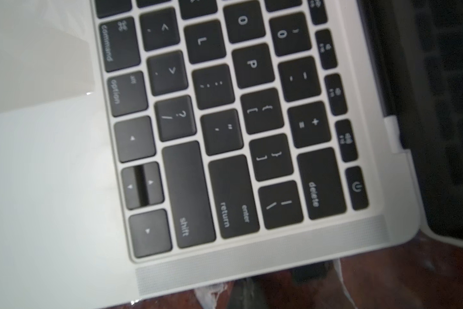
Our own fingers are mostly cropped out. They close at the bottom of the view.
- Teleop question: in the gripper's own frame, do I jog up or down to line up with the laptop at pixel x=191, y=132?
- up
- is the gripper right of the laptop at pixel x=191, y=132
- yes
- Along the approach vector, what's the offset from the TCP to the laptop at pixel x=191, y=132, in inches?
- 1.0 inches
